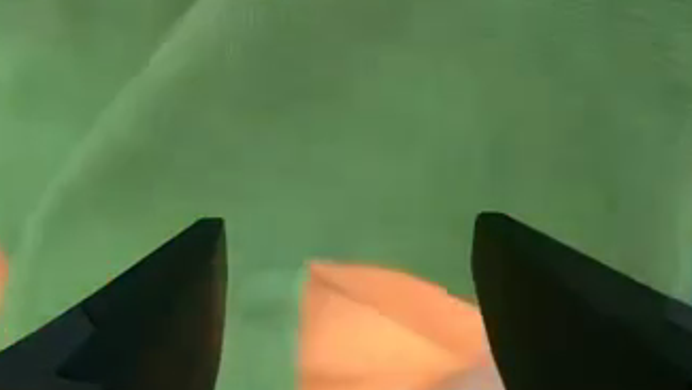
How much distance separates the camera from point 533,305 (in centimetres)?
8.9

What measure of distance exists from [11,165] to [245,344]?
0.114 meters

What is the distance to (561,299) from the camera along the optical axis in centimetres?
8.2

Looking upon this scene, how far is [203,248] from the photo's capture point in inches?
3.60

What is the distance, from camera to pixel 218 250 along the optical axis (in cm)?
9.4

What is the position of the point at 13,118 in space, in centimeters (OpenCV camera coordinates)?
(-13.1, -3.0, 26.0)

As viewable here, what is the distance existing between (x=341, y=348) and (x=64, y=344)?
0.228 meters

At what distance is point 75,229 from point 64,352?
0.594 feet

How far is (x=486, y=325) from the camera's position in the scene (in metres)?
0.104

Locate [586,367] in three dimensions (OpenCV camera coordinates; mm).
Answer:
(25, 18, 78)

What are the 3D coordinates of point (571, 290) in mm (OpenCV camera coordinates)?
(25, 10, 80)

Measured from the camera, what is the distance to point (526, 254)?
0.301 feet

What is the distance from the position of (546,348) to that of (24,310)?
203 millimetres

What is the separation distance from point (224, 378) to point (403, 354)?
7.6 centimetres

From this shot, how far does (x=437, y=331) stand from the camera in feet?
1.021

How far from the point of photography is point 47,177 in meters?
0.257

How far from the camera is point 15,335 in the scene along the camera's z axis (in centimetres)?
23.5
